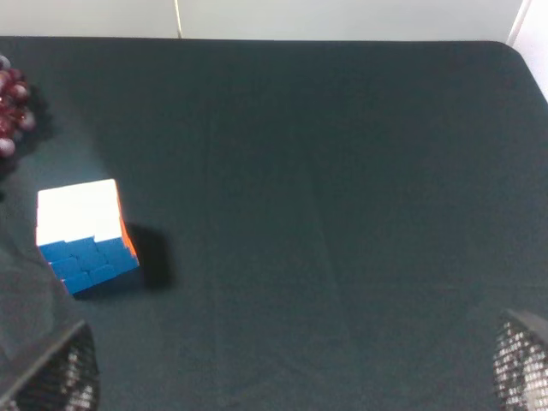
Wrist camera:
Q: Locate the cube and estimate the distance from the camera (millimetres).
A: (83, 235), 367mm
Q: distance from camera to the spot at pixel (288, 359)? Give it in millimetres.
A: 374
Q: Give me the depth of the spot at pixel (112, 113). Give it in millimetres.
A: 537
